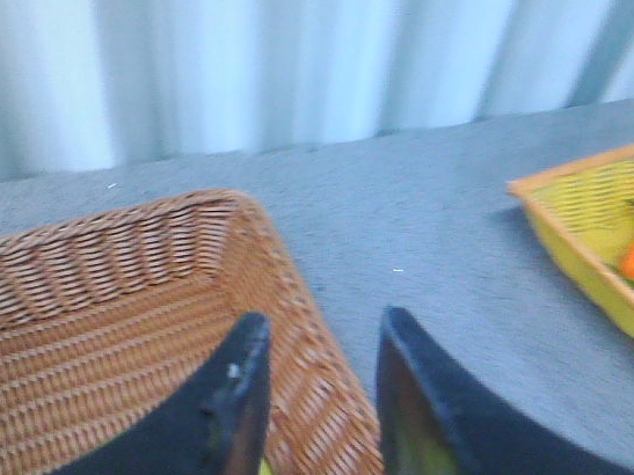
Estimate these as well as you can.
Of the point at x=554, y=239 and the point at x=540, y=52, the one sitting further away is the point at x=540, y=52.
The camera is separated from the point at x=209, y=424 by 0.07 m.
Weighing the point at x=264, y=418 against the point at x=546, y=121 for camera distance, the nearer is the point at x=264, y=418.
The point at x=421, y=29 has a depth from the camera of 0.58 m.
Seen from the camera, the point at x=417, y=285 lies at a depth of 0.47 m.
